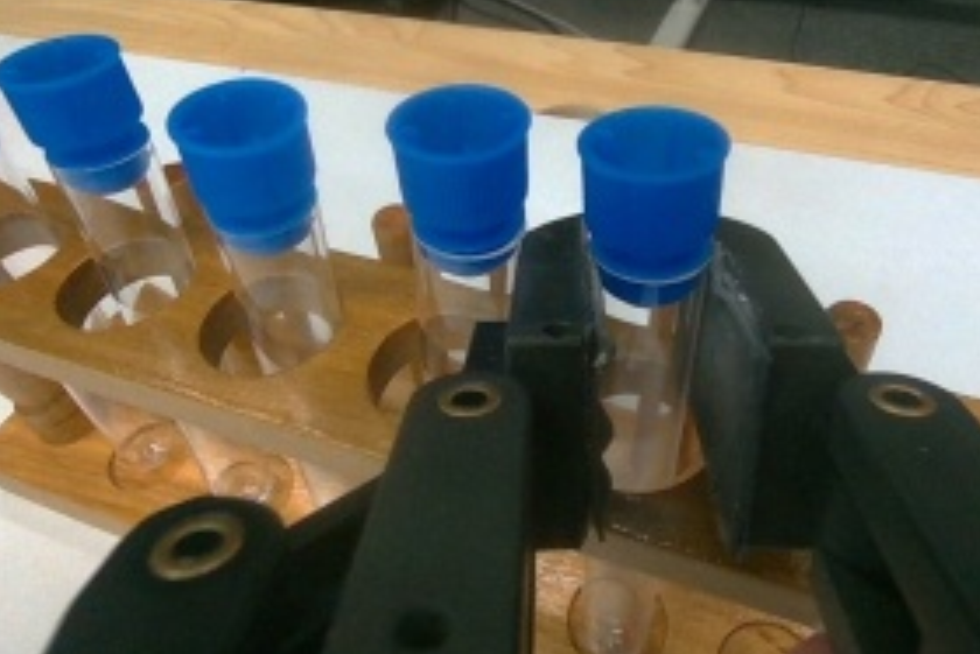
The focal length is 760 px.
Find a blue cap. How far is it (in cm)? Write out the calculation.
Position in the image: (652, 148)
Edges: (654, 106), (654, 302)
Apparent span = 302 - 106 = 196 px
Physical span ≈ 1.9 cm
Distance from the camera = focal length * physical span / apparent span = 760 * 1.9 / 196 = 7.4 cm
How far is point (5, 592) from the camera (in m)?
0.177
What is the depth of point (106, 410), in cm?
16.4
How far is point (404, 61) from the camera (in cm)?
38.8
